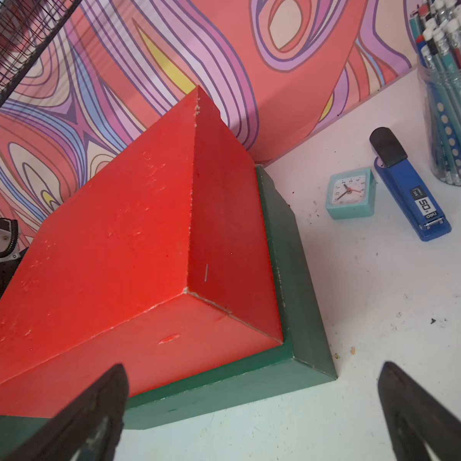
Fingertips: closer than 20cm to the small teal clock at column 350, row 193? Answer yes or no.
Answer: no
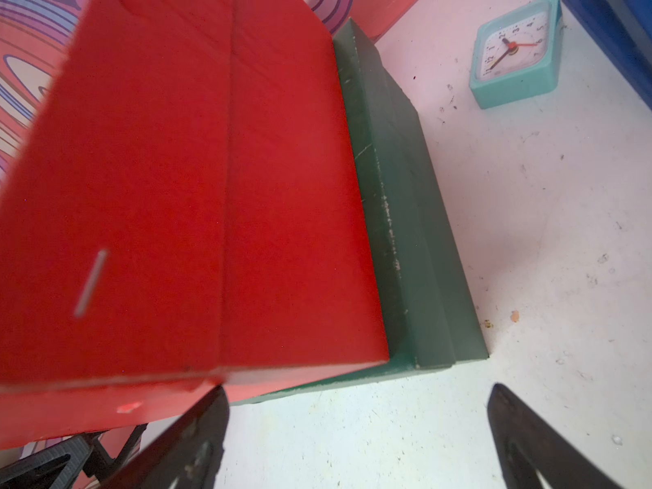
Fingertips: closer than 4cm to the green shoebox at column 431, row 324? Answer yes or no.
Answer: no
